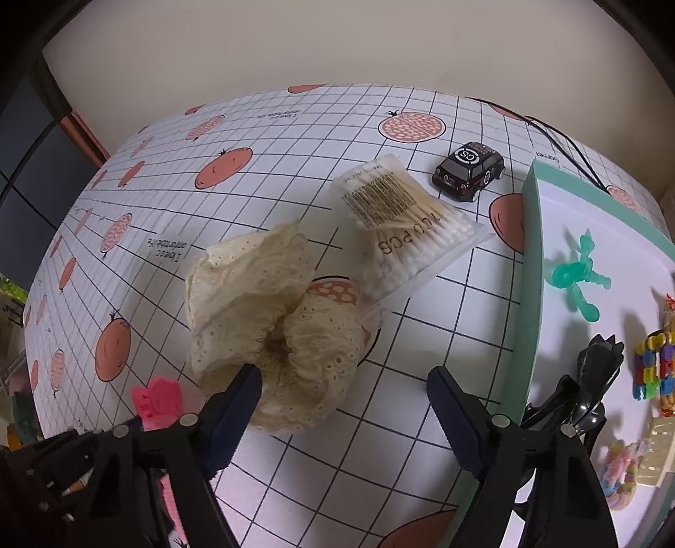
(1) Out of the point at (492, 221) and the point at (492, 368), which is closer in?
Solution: the point at (492, 368)
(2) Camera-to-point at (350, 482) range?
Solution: 97 mm
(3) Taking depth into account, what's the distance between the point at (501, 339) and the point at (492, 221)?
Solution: 76 mm
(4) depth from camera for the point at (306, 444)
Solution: 107 mm
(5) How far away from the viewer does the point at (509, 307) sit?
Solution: 116 mm
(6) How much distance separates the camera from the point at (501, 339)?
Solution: 111 mm
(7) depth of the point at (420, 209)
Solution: 120 mm
